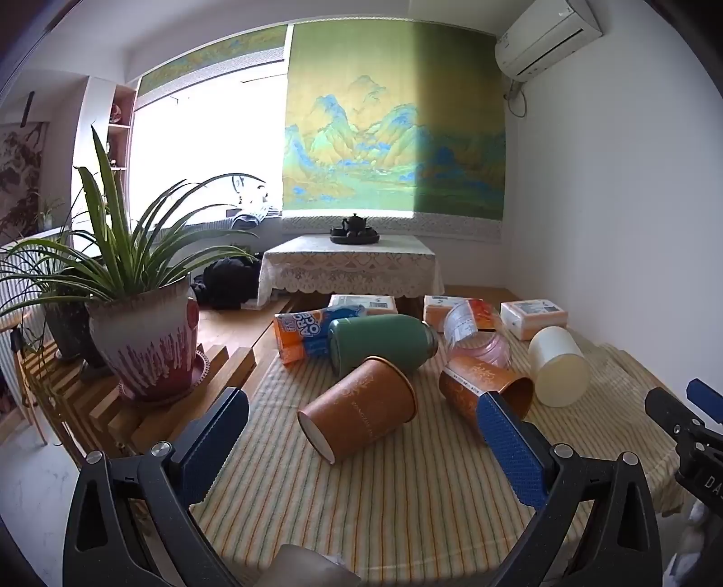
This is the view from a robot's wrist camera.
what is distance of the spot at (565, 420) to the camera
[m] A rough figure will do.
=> 0.24 m
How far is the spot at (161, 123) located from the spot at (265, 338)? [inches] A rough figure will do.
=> 117 in
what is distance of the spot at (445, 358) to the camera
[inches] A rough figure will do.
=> 15 in
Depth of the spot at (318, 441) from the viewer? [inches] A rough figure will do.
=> 8 in
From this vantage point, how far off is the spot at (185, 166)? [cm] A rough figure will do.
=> 217 cm
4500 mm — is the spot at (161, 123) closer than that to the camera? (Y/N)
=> Y
